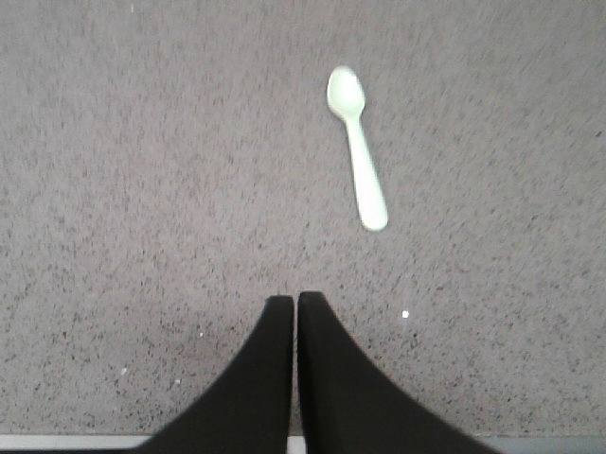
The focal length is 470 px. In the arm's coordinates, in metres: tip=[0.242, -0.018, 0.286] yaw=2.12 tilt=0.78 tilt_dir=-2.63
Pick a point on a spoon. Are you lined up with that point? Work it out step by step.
Spoon: pixel (357, 144)
Going straight down, the gripper lands at: (274, 375)
Error right in the image ≈ 0.066 m
Error up in the image ≈ 0.181 m
Image right, in the arm's axes = (cos(yaw), sin(yaw)) = (cos(2.12), sin(2.12)) = (-0.522, 0.853)
Image up, in the arm's axes = (-sin(yaw), cos(yaw)) = (-0.853, -0.522)
Move = error right · image right + error up · image up = 0.066 · (-0.522, 0.853) + 0.181 · (-0.853, -0.522) = (-0.189, -0.038) m
Target = tip + move = (0.242, -0.018) + (-0.189, -0.038) = (0.053, -0.056) m
Distance to move = √((-0.189)² + (-0.038)²) = 0.193 m
Lined up (within 0.02 m)? 0.193 ≥ 0.02, so no
